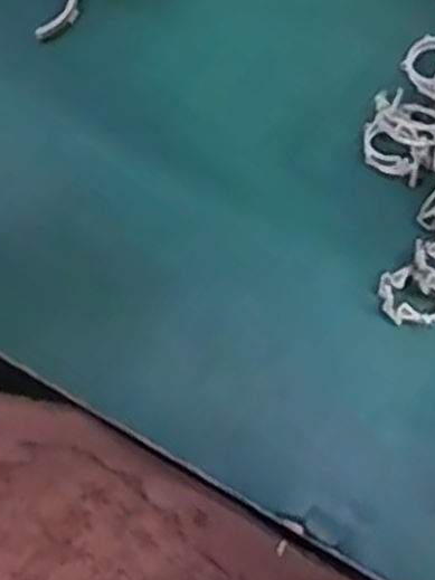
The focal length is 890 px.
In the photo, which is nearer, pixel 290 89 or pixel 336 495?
pixel 336 495

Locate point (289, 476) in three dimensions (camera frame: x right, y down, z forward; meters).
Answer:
(0.030, 0.076, 0.384)

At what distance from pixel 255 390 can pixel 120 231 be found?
97 millimetres

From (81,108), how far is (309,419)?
17.9 centimetres

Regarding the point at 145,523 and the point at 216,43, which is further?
the point at 216,43

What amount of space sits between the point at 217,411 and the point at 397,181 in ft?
0.425

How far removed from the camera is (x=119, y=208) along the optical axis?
1.377 feet

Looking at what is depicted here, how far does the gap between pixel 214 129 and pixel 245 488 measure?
163 millimetres

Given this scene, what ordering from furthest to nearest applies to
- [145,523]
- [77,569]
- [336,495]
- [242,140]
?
[242,140], [336,495], [145,523], [77,569]

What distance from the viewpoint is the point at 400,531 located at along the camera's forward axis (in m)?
0.380

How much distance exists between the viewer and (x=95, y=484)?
0.289 metres

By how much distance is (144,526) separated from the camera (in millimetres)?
289

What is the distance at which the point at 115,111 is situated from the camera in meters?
0.423

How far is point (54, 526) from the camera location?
0.868 feet

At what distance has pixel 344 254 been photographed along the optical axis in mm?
401

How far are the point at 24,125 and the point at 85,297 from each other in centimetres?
8.8

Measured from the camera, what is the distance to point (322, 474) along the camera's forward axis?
0.383 m

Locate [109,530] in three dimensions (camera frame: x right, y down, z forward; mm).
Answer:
(-32, 71, 275)

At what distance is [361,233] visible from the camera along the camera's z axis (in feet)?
1.316

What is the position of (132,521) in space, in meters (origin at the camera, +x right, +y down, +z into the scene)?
(-0.027, 0.071, 0.287)

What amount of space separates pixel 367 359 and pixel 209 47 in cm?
16.7

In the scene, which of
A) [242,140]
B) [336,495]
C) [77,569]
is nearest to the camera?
[77,569]

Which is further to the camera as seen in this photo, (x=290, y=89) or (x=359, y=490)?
(x=290, y=89)
